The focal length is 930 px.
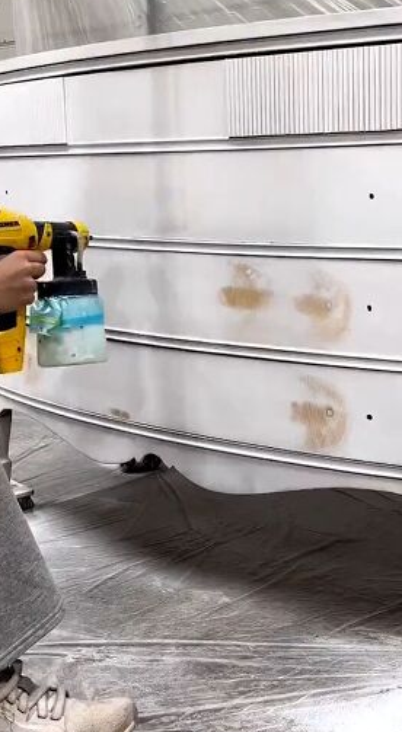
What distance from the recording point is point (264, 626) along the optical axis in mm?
1455

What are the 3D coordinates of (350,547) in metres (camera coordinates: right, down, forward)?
(0.28, 0.34, 1.75)

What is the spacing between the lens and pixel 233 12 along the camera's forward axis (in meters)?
2.01

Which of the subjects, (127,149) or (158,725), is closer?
(158,725)

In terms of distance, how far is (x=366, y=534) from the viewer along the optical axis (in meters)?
1.80

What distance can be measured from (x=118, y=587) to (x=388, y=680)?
1.77ft

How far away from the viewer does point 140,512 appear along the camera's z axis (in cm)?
199

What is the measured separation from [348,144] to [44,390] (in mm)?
807

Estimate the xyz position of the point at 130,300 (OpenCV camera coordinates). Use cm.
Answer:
(-12, -11, 157)

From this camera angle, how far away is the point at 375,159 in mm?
1241

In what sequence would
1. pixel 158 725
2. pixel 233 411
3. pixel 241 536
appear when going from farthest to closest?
pixel 241 536 → pixel 233 411 → pixel 158 725

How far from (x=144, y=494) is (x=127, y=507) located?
0.29 feet

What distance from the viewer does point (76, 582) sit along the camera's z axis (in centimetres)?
167

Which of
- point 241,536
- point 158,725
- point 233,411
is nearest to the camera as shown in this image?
point 158,725

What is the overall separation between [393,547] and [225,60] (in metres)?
0.93

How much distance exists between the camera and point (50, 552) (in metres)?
1.81

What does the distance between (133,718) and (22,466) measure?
4.22 ft

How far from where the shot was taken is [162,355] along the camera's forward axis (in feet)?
5.03

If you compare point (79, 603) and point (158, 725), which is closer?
point (158, 725)

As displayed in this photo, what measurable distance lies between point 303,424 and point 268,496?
0.69 m

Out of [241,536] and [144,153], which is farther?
[241,536]

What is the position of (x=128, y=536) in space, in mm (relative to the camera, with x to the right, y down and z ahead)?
(-142, 337, 1869)

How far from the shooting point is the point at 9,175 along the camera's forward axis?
1.80 metres
